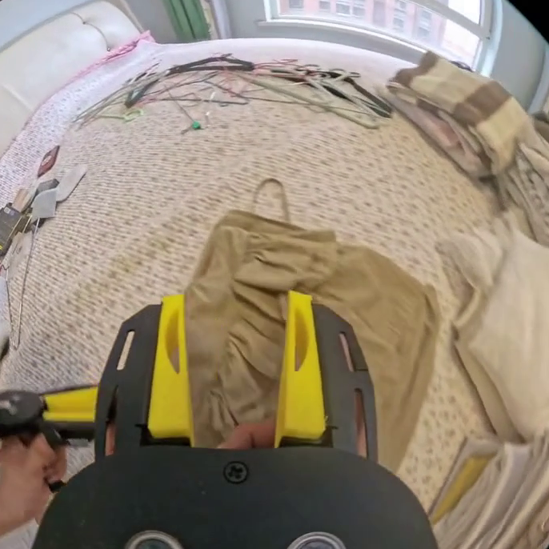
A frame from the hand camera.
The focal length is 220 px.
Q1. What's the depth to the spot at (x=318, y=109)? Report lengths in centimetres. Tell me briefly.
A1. The range from the camera to the spot at (x=318, y=109) is 51.0 cm.

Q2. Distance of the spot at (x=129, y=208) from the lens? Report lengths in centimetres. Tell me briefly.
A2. The distance between the lens and the spot at (x=129, y=208) is 39.3 cm.

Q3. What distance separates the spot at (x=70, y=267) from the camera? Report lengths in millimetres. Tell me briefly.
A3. The camera sees the spot at (x=70, y=267) at a depth of 334 mm.

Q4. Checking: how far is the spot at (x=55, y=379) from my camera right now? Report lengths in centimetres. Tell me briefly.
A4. In camera coordinates, the spot at (x=55, y=379) has a depth of 24.5 cm.

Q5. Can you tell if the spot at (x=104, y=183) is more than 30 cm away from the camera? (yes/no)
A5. Yes

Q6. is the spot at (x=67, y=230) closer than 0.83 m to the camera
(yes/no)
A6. Yes

